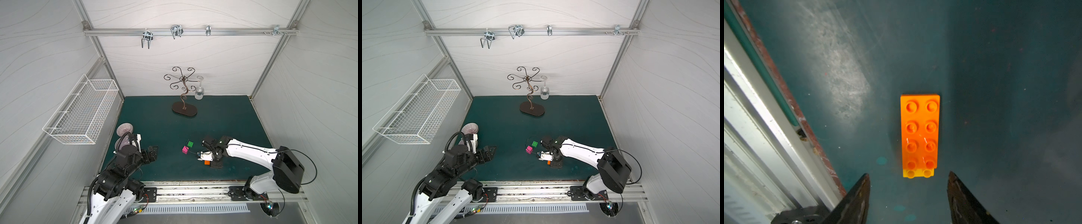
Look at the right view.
1. how long the orange brick at (919, 131) is in centimetres? Number only.
7.3
2. Width across the orange brick at (919, 131), please. In centimetres, please. Number only.
3.2
